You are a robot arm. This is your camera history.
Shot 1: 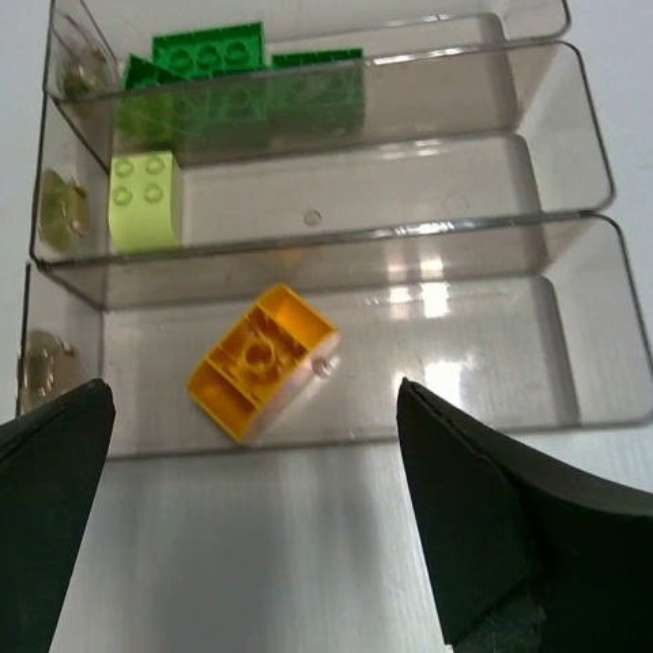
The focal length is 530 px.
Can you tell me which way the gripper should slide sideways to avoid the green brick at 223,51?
right
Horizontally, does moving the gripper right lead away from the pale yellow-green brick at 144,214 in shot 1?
yes
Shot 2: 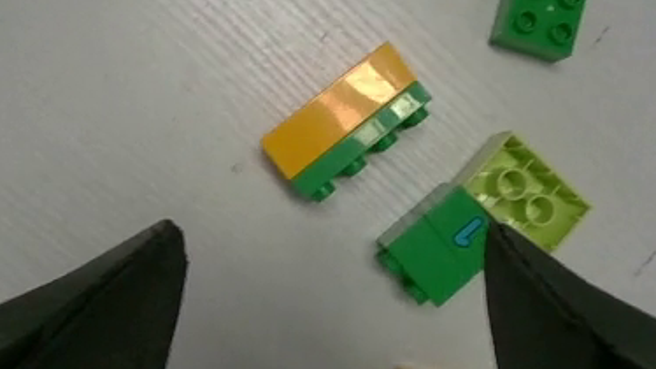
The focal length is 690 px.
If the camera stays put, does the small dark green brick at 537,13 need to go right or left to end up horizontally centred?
left
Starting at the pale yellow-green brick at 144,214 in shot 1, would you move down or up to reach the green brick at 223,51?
up
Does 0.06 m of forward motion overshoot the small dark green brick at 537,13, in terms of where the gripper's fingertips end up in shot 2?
no
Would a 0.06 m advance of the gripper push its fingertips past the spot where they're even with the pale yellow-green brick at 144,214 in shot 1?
no
